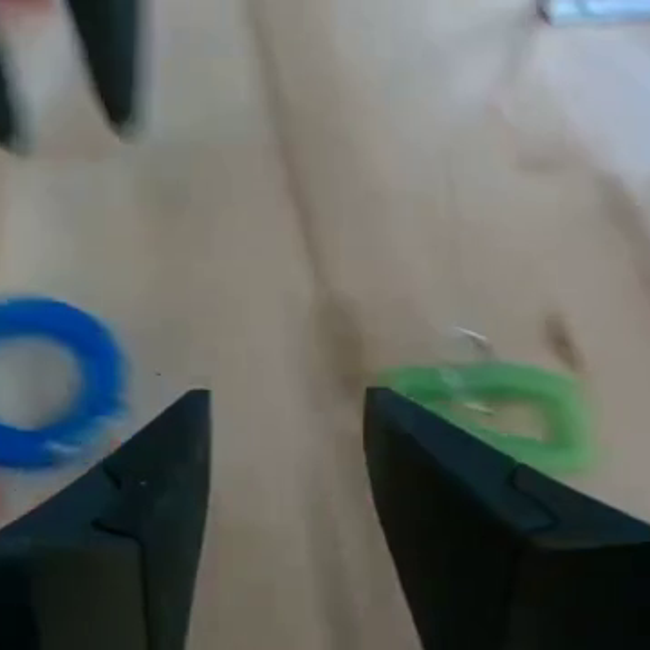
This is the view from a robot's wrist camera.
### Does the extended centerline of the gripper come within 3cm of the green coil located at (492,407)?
Nope

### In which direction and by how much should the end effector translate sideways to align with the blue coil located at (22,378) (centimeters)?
The off-center distance of the blue coil located at (22,378) from the gripper centerline is 7.3cm left.

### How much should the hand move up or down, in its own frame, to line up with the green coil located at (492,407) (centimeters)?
The gripper's vertical error to the green coil located at (492,407), expressed in its own frame, is 2.4cm down.

